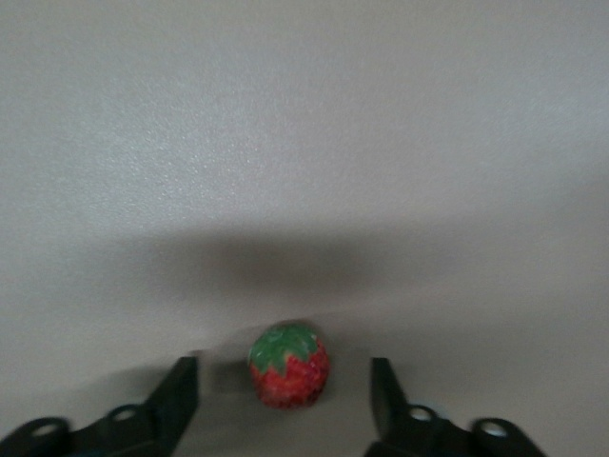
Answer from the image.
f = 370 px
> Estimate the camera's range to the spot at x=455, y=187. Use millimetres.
169 mm
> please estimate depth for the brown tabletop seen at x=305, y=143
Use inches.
6.2 in
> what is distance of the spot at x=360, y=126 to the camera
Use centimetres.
16.0 cm
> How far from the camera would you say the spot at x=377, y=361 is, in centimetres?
14.9 cm
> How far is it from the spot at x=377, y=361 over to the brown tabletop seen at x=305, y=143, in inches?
3.7 in
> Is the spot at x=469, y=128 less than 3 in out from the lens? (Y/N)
N
